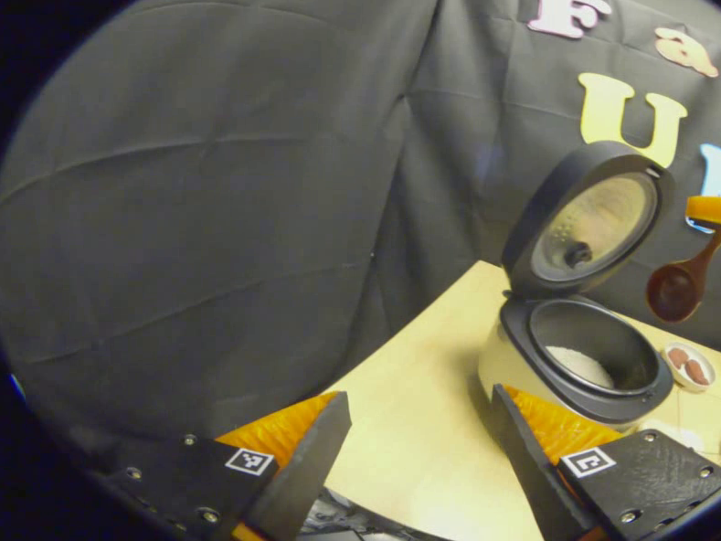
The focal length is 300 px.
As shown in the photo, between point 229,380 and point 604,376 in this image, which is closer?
point 604,376

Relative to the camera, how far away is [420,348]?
1.638 feet

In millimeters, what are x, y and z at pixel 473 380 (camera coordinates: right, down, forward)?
(177, 209, 421)

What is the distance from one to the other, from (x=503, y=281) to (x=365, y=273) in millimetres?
443

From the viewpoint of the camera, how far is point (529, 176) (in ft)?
2.29

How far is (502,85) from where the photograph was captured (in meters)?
0.63

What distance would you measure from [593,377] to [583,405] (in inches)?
7.42

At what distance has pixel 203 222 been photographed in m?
0.57

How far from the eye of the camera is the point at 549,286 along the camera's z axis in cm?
34.0

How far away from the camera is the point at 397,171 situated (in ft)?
2.93

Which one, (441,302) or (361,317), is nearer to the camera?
(441,302)

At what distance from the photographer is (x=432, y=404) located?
37.8 centimetres

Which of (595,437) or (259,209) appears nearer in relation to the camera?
(595,437)

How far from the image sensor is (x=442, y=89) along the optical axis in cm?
72.3

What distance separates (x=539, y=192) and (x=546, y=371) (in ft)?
0.73

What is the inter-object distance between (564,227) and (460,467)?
0.37 metres

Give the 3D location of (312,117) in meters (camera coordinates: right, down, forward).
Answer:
(-0.141, -0.426, 0.631)
